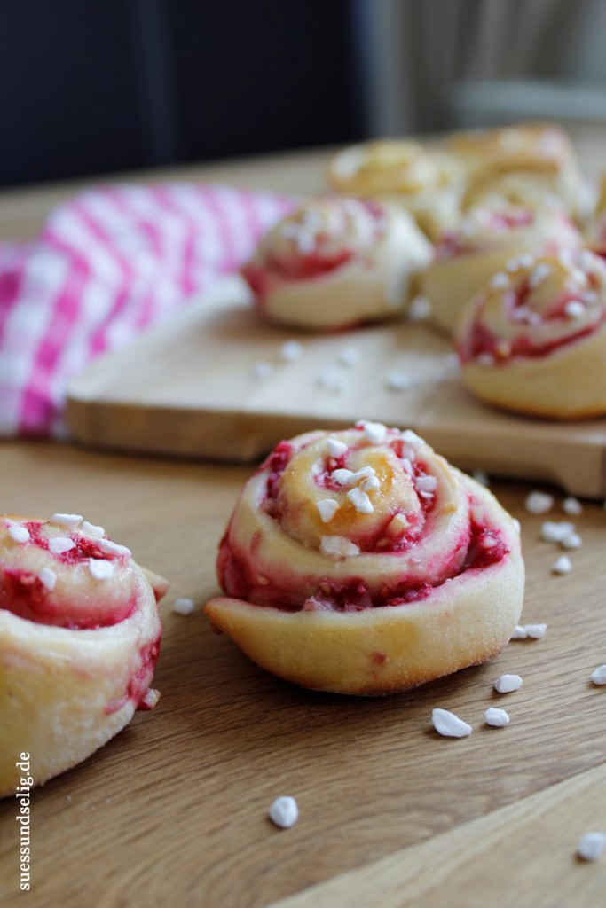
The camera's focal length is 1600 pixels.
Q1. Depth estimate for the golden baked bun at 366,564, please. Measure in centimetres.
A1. I'd estimate 36.6 cm.

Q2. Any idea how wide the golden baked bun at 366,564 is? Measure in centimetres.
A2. About 7.0 cm, judging by the image.

